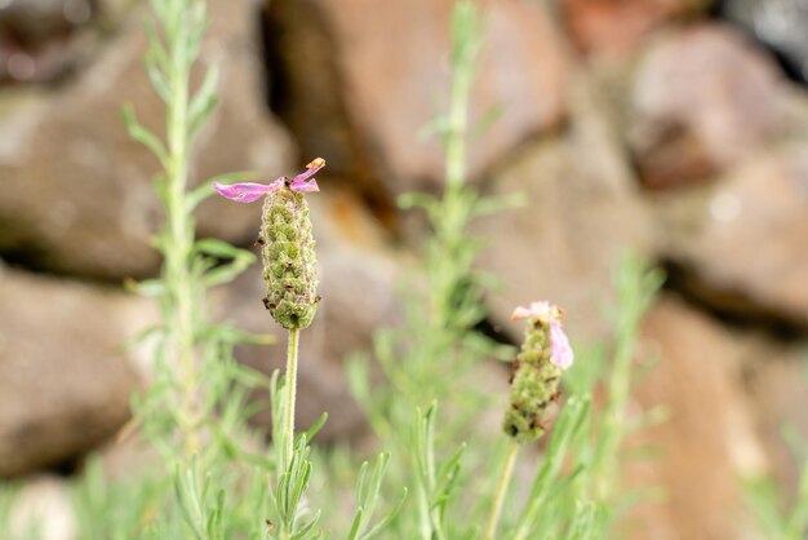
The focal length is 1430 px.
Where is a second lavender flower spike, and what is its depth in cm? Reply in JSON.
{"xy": [537, 371], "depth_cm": 30.0}
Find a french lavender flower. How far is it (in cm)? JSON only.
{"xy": [285, 244], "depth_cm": 26.9}
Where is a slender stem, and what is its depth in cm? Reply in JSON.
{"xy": [181, 252], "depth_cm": 40.5}
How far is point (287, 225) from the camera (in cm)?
26.9
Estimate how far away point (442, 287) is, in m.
0.543
